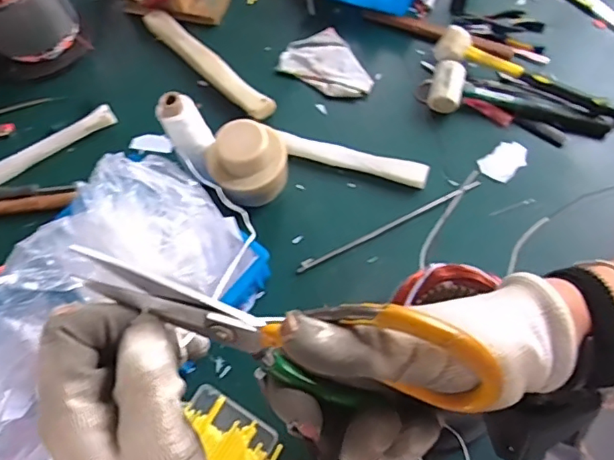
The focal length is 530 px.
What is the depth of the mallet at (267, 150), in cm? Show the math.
Endpoints: (216, 133), (425, 186)
Physical size ≈ 32.1 cm
Size in the image = √((425 - 216)² + (186 - 133)²) = 216 px
Distance = focal length × physical size / size in the image = 530 × 32.1 / 216 = 78.8 cm
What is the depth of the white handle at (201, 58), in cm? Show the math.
Endpoints: (146, 14), (270, 116)
Physical size ≈ 29.2 cm
Size in the image = √((270 - 146)² + (116 - 14)²) = 161 px
Distance = focal length × physical size / size in the image = 530 × 29.2 / 161 = 96.1 cm
